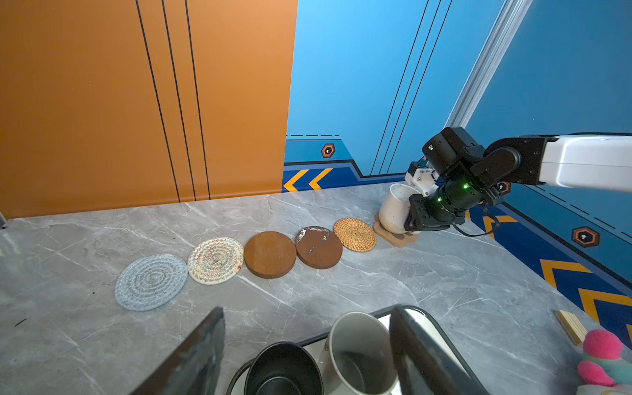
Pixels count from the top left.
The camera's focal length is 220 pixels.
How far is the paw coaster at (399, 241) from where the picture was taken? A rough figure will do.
It's 56 centimetres away.

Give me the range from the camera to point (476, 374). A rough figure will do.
Roughly 35 centimetres.

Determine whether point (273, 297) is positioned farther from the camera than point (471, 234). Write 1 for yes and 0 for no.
0

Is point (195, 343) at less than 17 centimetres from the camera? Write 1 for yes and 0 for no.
1

